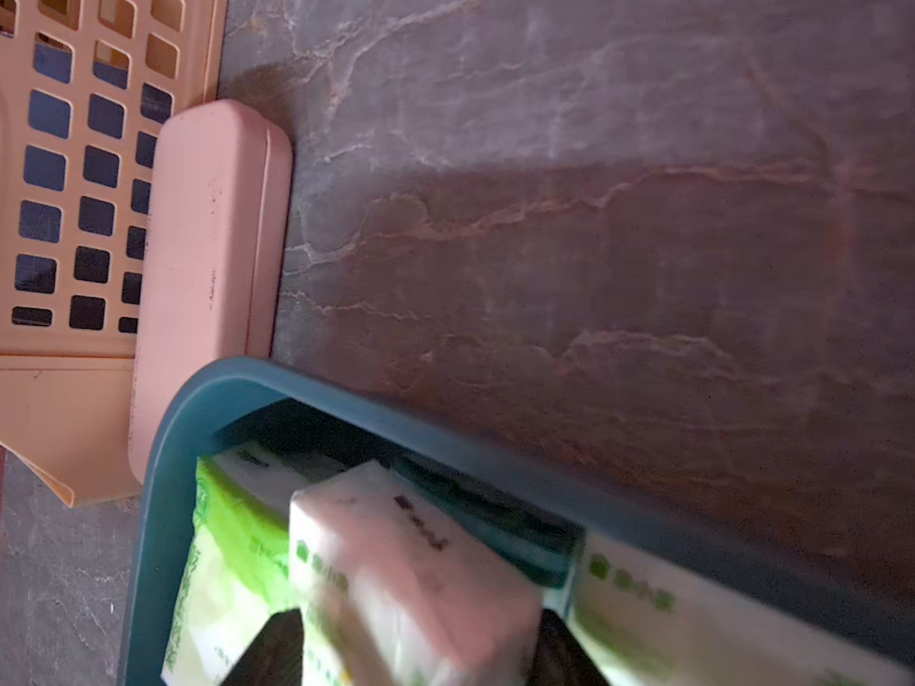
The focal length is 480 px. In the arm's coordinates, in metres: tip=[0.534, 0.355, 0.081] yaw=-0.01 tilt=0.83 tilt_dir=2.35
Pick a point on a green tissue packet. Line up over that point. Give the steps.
Green tissue packet: pixel (396, 555)
Going straight down, the gripper lands at: (407, 640)
Offset right in the image: about 0.000 m
Offset up in the image: about 0.016 m
Image right, in the arm's axes = (cos(yaw), sin(yaw)) = (cos(-0.01), sin(-0.01)) = (1.000, -0.010)
Image up, in the arm's axes = (-sin(yaw), cos(yaw)) = (0.010, 1.000)
Move = offset right * image right + offset up * image up = 0.000 * (1.000, -0.010) + 0.016 * (0.010, 1.000) = (0.000, 0.016) m
Goal = tip + move = (0.534, 0.355) + (0.000, 0.016) = (0.534, 0.371) m
Distance to move = sqrt(0.000^2 + 0.016^2) = 0.016 m
Lined up before moving (within 0.02 m)? 0.016 < 0.02, so yes
